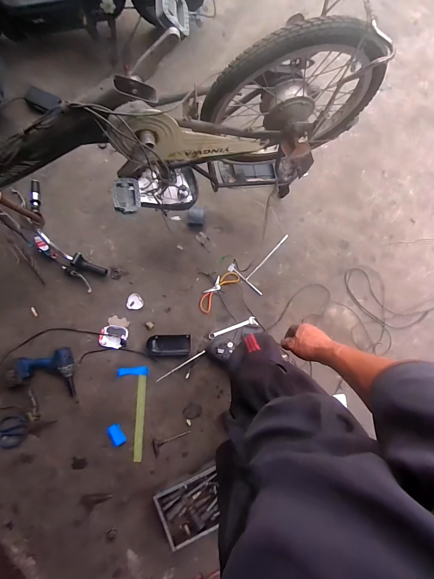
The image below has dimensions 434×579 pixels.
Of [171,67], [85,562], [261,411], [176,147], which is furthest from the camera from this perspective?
[171,67]

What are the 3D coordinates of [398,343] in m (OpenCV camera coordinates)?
(0.808, 0.239, 1.302)

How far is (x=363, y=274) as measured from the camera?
1.36 m

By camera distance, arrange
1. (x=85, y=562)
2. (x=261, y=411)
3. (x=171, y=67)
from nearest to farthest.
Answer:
1. (x=261, y=411)
2. (x=85, y=562)
3. (x=171, y=67)

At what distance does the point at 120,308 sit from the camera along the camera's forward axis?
1397 mm

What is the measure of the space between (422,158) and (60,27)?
5.955ft

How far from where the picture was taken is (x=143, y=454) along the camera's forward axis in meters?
1.23

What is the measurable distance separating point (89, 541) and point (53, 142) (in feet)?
4.72

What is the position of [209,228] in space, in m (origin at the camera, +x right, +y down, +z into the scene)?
(-0.037, -0.301, 1.428)

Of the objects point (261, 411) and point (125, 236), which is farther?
point (125, 236)

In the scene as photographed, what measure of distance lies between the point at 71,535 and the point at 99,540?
0.371ft

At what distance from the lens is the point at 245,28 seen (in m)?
1.56

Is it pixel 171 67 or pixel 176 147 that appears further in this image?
pixel 171 67

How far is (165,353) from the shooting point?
4.317 ft

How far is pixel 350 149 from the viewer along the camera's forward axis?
4.785 feet

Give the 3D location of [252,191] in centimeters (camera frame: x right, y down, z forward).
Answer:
(17.4, -47.1, 140.8)

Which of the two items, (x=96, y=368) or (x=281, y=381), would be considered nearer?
(x=281, y=381)

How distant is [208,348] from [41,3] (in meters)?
1.71

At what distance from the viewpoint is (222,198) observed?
1.41m

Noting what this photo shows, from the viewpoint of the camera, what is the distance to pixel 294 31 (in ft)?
1.87

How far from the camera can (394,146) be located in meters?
1.45

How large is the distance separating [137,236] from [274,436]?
1197 millimetres

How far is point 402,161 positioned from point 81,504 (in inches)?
83.22
